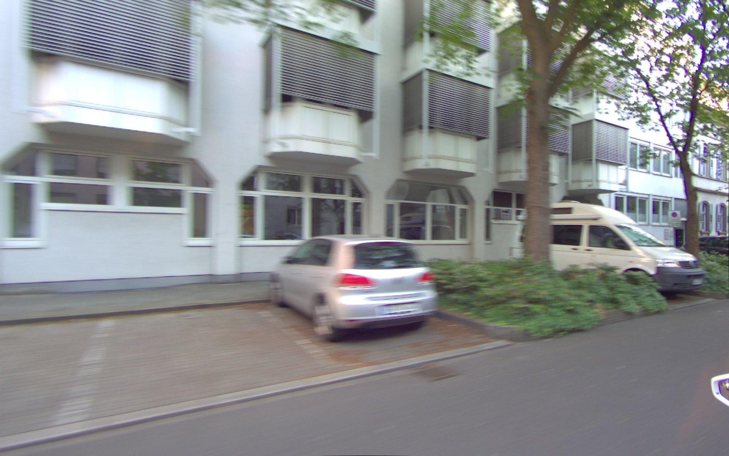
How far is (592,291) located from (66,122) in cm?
1065

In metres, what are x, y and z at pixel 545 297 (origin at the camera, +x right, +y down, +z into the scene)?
(3.02, 1.09, 6.32)

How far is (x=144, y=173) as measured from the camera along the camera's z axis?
910 centimetres

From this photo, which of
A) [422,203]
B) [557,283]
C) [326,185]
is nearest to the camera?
[557,283]

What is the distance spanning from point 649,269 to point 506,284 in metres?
5.02

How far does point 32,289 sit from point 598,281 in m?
11.8

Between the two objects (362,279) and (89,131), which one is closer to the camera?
(362,279)

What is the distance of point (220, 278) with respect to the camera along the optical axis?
972 cm

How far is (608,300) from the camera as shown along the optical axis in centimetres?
727

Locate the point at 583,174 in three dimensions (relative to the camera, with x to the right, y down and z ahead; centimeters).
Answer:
(974, -242, 1689)

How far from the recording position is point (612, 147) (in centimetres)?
1715

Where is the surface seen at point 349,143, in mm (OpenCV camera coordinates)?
(-485, -2327, 10366)

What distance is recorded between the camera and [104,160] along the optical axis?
8.74m

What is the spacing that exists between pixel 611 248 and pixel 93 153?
42.3 ft

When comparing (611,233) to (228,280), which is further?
(611,233)

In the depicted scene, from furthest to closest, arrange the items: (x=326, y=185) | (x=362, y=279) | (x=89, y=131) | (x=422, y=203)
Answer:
(x=422, y=203)
(x=326, y=185)
(x=89, y=131)
(x=362, y=279)

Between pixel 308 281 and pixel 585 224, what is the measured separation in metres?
8.45

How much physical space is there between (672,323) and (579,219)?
4638 millimetres

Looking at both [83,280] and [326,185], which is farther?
[326,185]

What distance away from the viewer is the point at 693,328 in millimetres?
6173

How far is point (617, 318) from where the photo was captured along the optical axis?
697cm

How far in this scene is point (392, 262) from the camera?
5.26m

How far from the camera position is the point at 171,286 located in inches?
349
